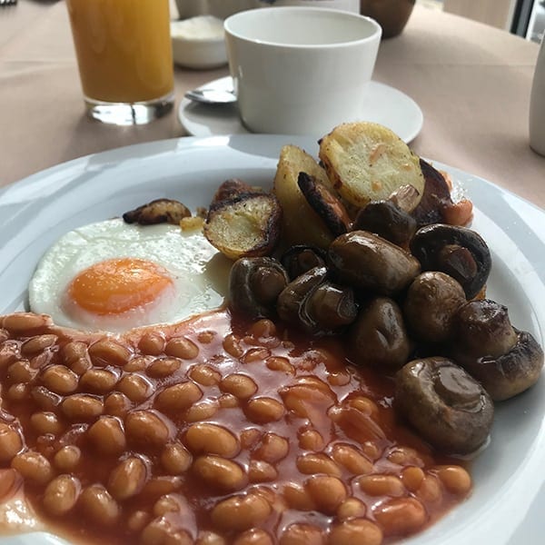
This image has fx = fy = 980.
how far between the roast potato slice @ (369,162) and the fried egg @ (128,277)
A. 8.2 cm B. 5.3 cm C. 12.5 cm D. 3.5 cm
C. 12.5 cm
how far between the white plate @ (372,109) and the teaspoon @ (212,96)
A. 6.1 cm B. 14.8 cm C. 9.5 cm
C. 9.5 cm
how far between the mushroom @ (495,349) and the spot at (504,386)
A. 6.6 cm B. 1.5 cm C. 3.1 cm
B. 1.5 cm
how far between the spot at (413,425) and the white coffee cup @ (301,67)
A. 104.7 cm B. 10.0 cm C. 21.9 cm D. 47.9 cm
C. 21.9 cm
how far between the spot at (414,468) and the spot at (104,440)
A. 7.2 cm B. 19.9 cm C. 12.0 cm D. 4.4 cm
C. 12.0 cm
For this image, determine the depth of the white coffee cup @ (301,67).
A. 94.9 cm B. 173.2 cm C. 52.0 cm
C. 52.0 cm
